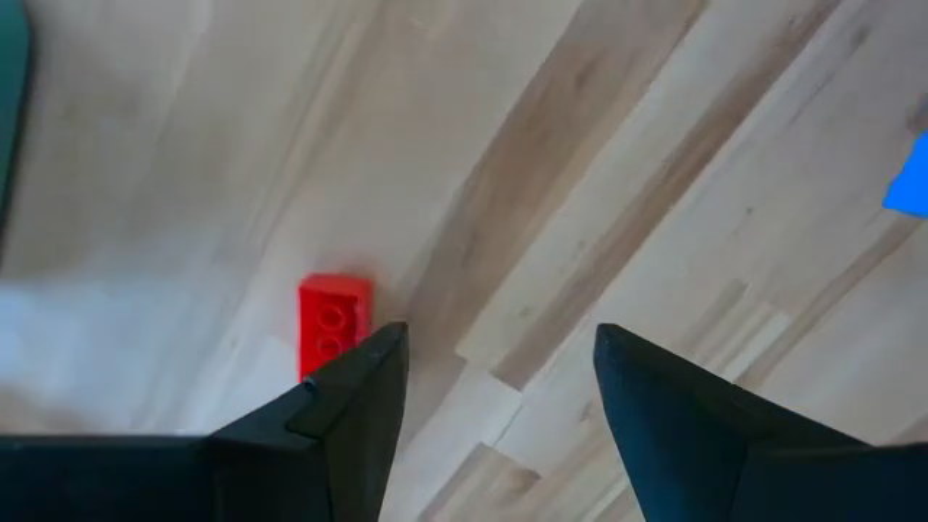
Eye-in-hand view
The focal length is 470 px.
How far forward is the red block, measured from the fingertips along where the gripper points, in centimetres? Just the number.
Answer: 11
hand lined up w/ the red block to within 3.3 cm?
Answer: no
